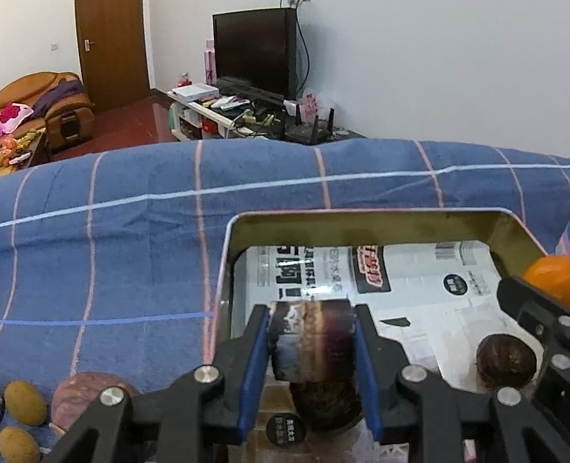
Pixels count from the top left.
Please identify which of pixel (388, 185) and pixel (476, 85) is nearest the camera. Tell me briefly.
Should be pixel (388, 185).
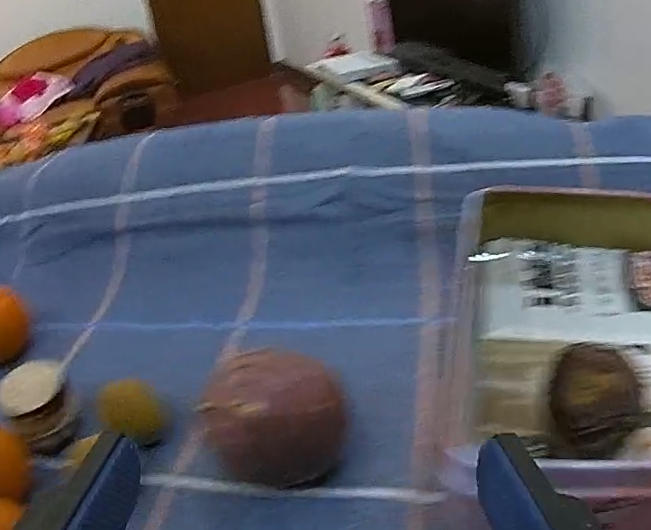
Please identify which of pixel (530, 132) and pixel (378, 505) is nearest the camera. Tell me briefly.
Should be pixel (378, 505).
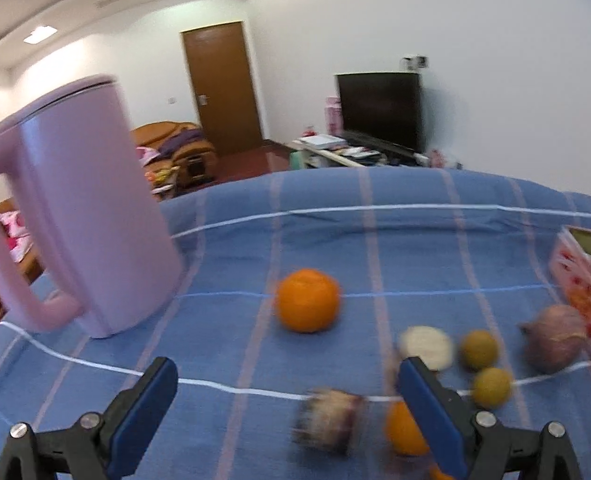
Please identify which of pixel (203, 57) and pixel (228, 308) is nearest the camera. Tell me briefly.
Should be pixel (228, 308).
